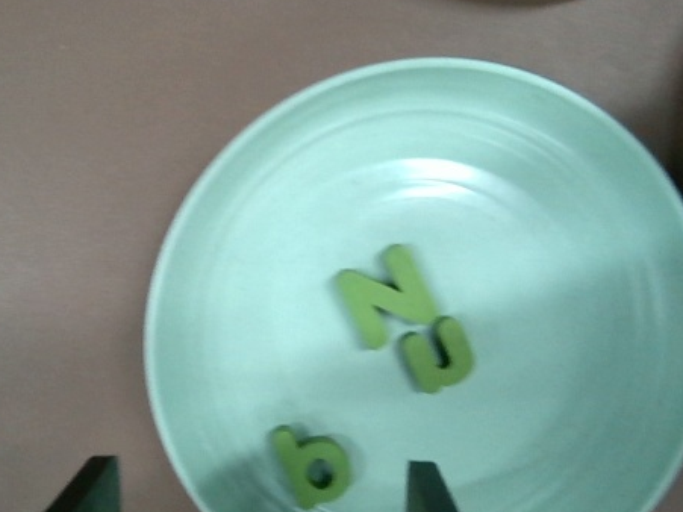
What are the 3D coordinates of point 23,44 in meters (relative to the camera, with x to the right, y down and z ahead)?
(-0.117, -0.078, 0.209)

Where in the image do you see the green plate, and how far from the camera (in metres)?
(568,253), 0.225 metres

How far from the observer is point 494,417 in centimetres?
22.8

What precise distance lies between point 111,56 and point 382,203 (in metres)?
0.114

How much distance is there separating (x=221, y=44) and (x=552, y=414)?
0.188m

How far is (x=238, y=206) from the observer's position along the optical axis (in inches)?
8.06

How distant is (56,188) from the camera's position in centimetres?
21.4

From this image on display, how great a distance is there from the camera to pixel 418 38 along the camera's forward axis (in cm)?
22.2

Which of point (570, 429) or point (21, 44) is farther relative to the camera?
point (570, 429)

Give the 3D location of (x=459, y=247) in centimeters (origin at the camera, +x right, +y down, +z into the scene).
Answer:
(4.4, -0.3, 22.3)

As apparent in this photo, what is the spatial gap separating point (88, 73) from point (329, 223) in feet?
0.344

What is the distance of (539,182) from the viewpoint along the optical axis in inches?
8.61

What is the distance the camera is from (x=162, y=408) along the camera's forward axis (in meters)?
0.196

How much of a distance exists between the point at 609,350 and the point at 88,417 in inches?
7.93

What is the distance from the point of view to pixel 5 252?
214 millimetres

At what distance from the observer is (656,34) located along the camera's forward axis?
230 mm
